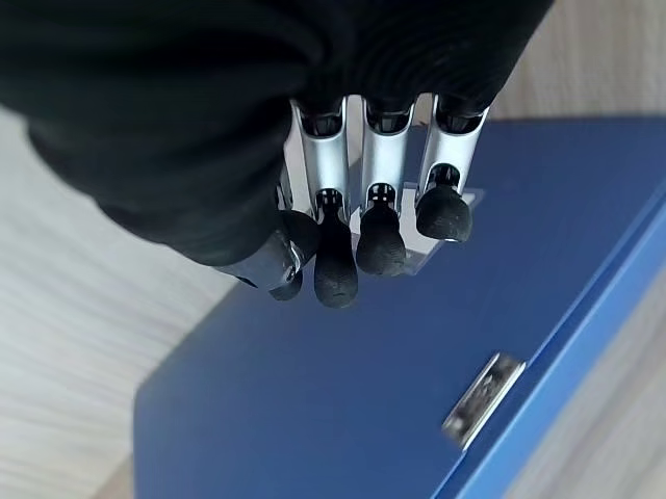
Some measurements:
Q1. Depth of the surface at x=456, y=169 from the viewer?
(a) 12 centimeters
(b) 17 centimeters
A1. a

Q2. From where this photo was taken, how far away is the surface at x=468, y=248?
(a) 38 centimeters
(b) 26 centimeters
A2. b

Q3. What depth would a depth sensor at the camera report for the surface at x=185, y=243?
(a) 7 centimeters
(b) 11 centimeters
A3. a

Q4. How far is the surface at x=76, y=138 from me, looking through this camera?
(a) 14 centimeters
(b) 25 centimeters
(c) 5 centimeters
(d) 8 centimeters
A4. c

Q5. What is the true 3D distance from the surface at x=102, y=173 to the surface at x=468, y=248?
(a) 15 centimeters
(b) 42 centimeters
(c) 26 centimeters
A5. c

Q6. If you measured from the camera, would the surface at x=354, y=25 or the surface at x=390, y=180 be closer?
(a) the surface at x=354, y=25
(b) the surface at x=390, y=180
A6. a

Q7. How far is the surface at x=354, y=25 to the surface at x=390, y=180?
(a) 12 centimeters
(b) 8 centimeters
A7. b

